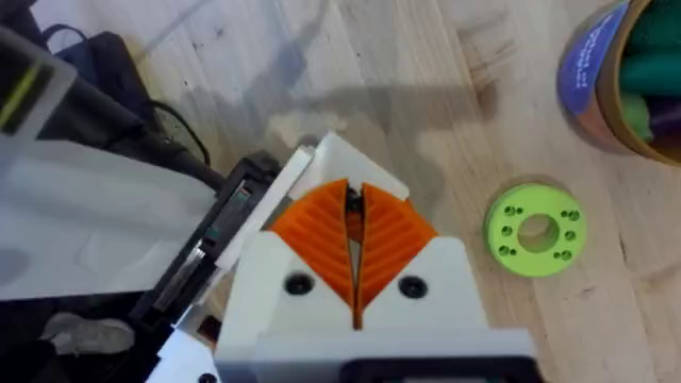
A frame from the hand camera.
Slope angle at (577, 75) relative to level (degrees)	84
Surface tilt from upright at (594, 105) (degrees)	3
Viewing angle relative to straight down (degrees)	13
